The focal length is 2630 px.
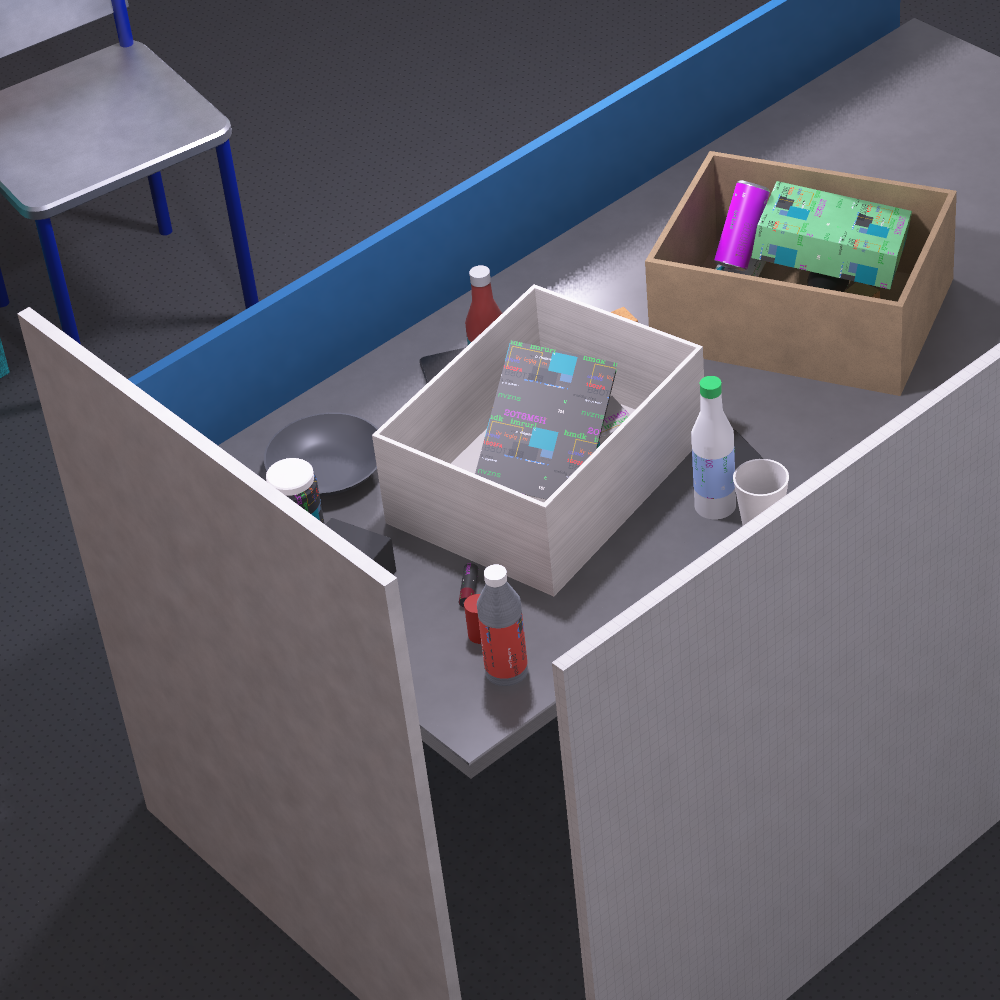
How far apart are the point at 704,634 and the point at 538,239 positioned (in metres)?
1.253

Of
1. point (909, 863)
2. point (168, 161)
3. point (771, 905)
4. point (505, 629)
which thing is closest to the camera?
point (505, 629)

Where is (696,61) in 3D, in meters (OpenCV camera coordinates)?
(0.331, -0.738, 4.435)

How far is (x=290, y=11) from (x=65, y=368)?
2707 millimetres

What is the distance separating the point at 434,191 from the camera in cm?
554.1

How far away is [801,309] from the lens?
3.924 metres

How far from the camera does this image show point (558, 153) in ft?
14.115

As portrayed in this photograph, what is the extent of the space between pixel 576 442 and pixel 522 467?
87 millimetres

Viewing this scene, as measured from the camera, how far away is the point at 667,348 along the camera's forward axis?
3.856 m

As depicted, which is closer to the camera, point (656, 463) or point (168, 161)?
point (656, 463)

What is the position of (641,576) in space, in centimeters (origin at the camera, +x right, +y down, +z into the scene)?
(20.0, 10.8, 371.8)

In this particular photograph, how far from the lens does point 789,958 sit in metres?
3.871

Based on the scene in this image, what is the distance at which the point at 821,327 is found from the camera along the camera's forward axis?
12.898 ft

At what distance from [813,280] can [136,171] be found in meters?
1.466

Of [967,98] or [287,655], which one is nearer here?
[287,655]

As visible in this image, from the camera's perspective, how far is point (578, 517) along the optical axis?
3.681 metres

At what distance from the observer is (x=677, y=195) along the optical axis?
438.7 cm
